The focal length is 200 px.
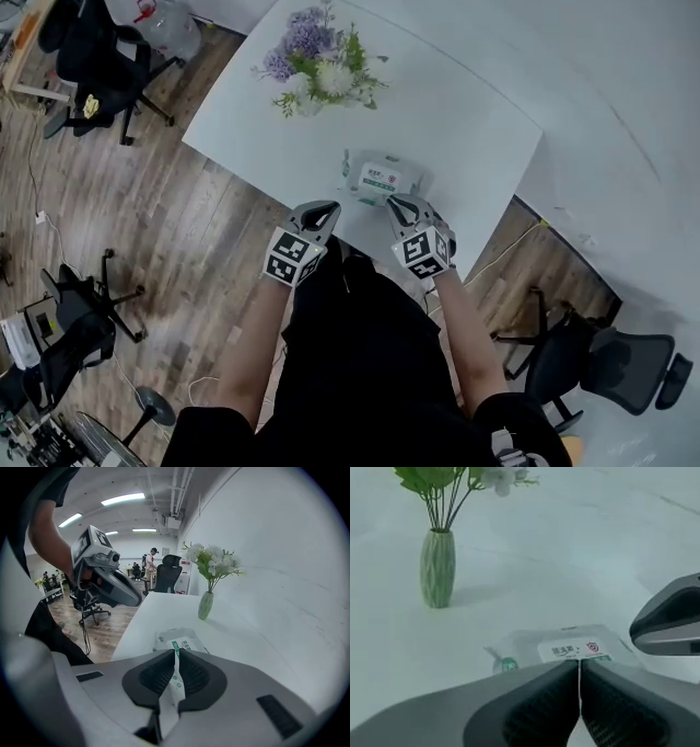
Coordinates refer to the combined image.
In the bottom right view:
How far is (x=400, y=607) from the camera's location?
34.7 centimetres

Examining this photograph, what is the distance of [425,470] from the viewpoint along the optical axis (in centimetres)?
21.9

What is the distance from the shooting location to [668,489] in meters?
0.485

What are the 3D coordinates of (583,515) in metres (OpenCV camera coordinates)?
(0.174, -0.287, 0.561)

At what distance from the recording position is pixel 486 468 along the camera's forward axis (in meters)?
0.200

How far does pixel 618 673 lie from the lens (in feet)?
0.289

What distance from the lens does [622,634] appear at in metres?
0.379

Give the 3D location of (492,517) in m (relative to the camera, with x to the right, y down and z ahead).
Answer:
(-0.110, -0.266, 0.581)

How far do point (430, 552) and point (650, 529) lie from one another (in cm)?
67.1

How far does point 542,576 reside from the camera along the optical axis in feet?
1.819

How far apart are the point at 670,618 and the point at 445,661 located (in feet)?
0.944

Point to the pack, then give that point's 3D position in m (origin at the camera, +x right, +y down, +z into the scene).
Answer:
(562, 648), at (0.046, 0.055, 0.259)

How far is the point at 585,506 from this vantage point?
544mm

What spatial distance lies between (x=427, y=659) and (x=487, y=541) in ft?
1.452

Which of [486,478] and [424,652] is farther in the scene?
[424,652]

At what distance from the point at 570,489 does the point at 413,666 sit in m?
0.570

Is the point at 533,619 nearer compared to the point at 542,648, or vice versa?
the point at 542,648

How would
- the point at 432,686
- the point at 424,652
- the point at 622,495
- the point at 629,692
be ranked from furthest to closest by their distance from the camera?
1. the point at 622,495
2. the point at 424,652
3. the point at 432,686
4. the point at 629,692
